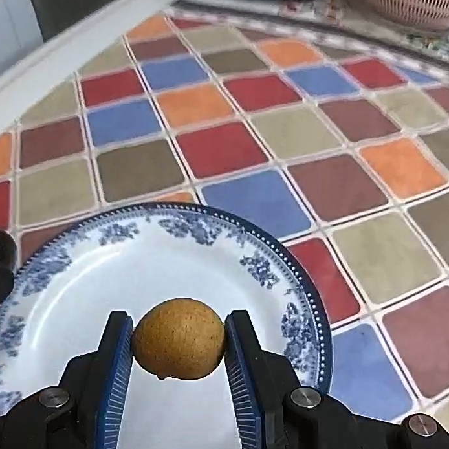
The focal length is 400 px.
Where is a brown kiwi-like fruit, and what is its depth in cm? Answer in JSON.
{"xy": [177, 340], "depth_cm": 10.8}
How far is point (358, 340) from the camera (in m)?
0.227
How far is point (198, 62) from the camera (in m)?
0.460
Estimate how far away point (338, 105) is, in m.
0.384
